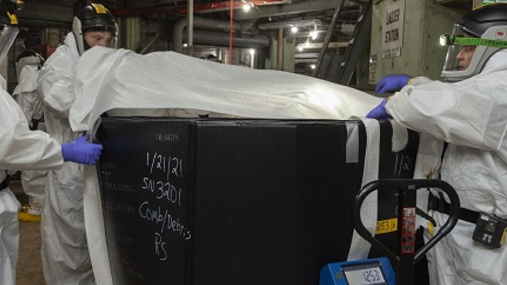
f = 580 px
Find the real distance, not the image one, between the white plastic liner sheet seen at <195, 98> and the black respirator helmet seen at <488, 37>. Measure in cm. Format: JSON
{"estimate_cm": 106}
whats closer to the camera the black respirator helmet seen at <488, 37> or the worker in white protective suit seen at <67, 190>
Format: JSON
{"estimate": "black respirator helmet"}
